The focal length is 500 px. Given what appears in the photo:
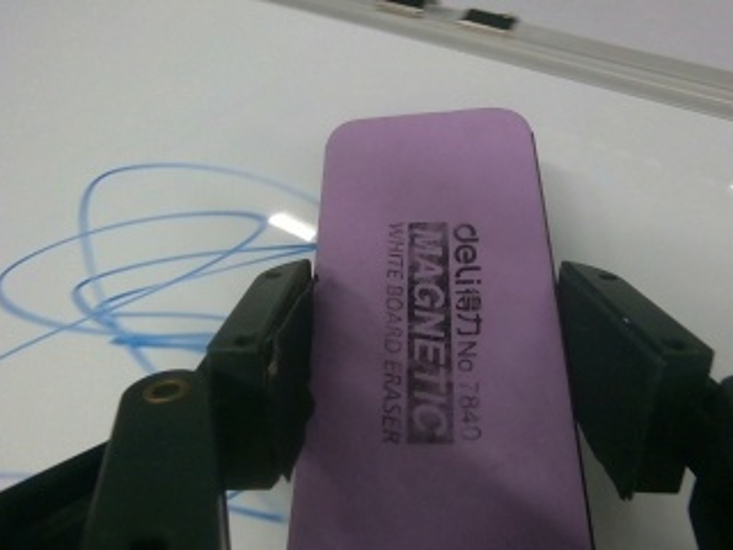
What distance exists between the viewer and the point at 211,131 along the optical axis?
0.171 metres

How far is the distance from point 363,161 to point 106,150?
0.118 m

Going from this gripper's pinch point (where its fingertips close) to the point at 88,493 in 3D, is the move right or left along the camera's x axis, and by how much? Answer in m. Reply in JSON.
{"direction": "left", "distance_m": 0.047}

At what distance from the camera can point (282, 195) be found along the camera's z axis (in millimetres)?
154

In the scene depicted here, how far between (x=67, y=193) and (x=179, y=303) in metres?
0.065

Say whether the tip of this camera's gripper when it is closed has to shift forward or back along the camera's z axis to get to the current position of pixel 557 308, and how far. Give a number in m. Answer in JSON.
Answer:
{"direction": "back", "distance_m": 0.028}

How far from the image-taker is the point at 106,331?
0.143 meters

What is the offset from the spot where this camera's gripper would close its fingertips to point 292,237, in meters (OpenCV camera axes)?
(-0.034, -0.017, 0.034)

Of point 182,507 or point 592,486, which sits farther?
point 592,486

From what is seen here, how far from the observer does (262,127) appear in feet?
0.550

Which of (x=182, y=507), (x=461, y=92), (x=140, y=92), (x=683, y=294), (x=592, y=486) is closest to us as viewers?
(x=182, y=507)

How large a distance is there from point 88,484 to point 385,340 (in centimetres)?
4.7

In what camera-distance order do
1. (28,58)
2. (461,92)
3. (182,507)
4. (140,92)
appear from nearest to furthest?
(182,507), (461,92), (140,92), (28,58)

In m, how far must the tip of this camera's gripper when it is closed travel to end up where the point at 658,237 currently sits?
0.068

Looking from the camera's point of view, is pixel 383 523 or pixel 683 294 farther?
pixel 683 294

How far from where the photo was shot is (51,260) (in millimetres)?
158

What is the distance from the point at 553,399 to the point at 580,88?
114 mm

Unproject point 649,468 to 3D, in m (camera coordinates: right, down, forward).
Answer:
(0.040, 0.027, 0.068)

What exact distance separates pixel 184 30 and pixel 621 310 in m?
0.195

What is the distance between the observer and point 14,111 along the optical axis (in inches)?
7.63

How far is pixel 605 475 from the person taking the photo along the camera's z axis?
0.096m

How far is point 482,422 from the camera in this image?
0.257ft

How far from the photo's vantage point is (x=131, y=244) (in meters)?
0.155

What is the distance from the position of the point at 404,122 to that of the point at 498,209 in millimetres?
29

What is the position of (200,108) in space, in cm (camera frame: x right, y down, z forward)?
(-5.8, -5.8, 17.7)

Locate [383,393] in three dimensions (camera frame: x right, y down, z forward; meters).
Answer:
(0.003, 0.020, 0.083)

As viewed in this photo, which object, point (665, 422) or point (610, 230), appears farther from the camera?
point (610, 230)
